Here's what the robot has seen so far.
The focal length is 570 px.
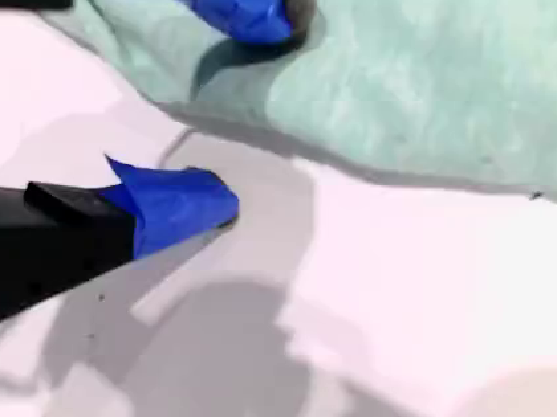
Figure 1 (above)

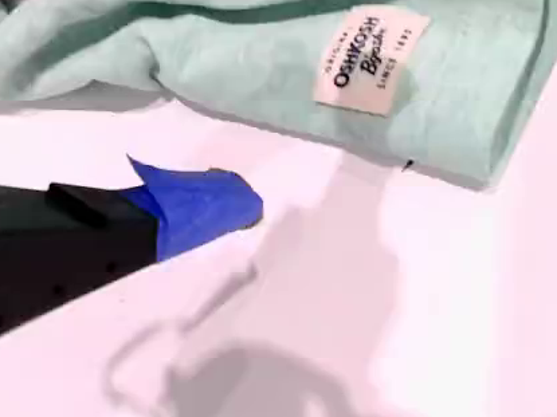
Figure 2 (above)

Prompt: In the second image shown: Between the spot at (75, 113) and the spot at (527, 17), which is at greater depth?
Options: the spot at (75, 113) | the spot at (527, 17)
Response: the spot at (75, 113)

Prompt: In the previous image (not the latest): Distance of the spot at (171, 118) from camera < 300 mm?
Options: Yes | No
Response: Yes

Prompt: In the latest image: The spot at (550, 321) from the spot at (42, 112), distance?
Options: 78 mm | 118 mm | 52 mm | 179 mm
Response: 179 mm

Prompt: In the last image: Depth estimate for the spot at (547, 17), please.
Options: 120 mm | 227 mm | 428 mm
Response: 120 mm

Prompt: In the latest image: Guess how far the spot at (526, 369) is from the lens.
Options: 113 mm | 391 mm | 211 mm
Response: 113 mm

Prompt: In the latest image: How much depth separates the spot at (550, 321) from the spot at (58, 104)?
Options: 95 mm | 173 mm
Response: 95 mm

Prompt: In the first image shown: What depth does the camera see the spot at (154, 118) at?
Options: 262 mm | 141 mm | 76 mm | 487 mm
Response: 141 mm

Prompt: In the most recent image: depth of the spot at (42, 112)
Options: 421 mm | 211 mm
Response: 211 mm

